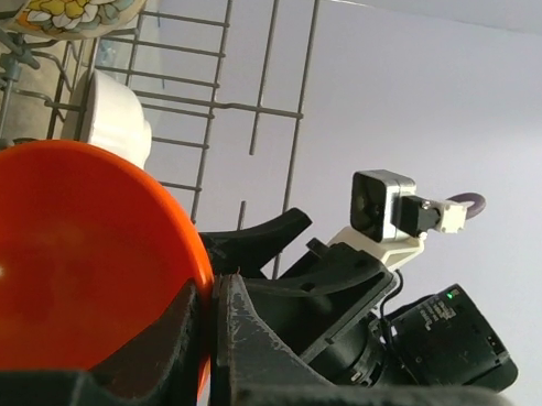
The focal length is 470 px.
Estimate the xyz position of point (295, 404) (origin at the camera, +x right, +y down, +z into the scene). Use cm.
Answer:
(0.2, 1.4, 3.3)

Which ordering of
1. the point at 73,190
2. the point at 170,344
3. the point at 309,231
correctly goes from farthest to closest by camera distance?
the point at 309,231
the point at 73,190
the point at 170,344

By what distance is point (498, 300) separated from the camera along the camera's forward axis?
75.6 centimetres

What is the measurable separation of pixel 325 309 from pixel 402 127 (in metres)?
0.599

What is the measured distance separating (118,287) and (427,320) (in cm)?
22.1

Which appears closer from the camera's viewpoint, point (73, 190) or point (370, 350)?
point (73, 190)

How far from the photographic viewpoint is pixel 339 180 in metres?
0.768

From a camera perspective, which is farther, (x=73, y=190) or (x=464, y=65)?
(x=464, y=65)

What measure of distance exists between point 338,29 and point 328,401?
0.847m

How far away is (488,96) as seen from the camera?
2.669ft

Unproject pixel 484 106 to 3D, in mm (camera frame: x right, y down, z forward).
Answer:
(353, -162, 810)

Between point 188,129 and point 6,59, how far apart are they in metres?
0.461

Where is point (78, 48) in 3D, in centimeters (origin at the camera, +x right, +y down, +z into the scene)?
(-17.4, -13.9, 41.3)

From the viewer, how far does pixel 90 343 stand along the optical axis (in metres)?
0.178

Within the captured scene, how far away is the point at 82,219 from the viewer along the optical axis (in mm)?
172

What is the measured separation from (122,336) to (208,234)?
0.144 m

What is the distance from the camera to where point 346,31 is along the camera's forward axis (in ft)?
2.672

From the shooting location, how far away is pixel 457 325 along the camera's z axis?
0.315 meters

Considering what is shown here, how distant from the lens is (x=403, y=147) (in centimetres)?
78.6

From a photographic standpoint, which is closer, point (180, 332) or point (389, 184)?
point (180, 332)

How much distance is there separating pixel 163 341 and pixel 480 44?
884 mm

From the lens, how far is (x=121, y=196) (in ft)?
0.518

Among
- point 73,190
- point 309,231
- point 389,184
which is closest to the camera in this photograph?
point 73,190
